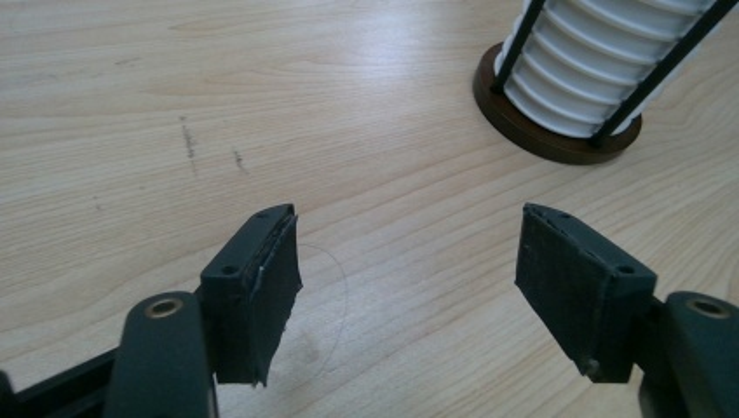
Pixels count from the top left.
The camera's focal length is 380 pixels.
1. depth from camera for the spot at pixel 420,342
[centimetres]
Approximately 15.2 centimetres
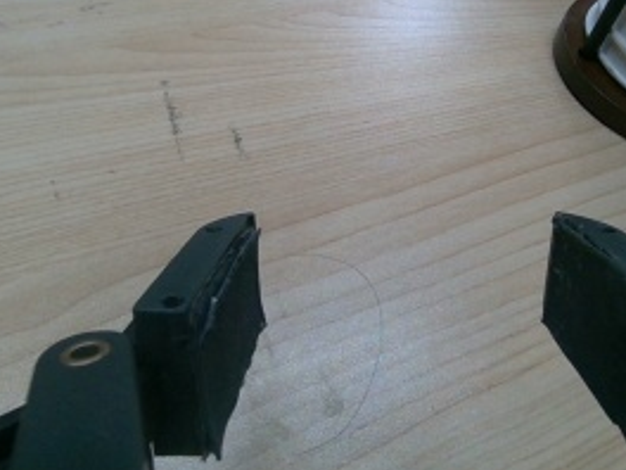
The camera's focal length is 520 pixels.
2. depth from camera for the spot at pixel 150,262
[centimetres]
Approximately 16.4 centimetres
